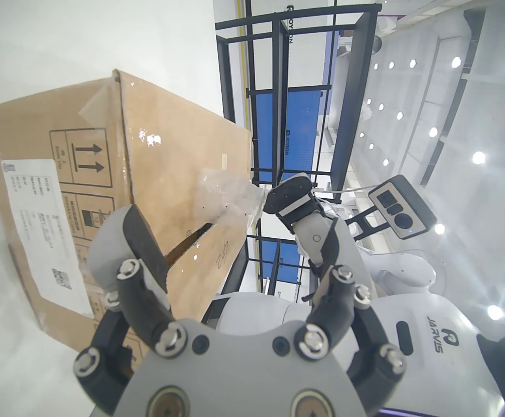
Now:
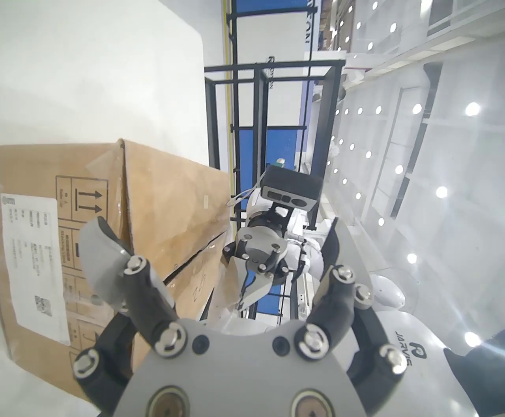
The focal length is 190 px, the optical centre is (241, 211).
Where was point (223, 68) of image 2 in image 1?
[236, 23]
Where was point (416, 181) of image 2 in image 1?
[451, 145]
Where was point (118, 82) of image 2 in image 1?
[118, 50]
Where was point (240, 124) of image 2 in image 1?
[257, 87]
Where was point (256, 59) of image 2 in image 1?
[273, 10]
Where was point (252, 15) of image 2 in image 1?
out of view
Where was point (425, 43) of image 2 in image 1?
out of view
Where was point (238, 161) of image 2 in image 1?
[255, 130]
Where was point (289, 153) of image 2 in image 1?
[312, 118]
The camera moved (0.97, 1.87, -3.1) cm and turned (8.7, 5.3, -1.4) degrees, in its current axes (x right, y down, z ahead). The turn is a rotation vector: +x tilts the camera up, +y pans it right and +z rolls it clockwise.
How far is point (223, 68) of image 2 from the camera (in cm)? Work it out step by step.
In image 1: (236, 23)
Lens distortion: too large to triangulate
Depth ≈ 82.7 cm
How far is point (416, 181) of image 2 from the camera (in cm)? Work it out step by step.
In image 1: (451, 145)
Lens distortion: too large to triangulate
Depth ≈ 412.1 cm
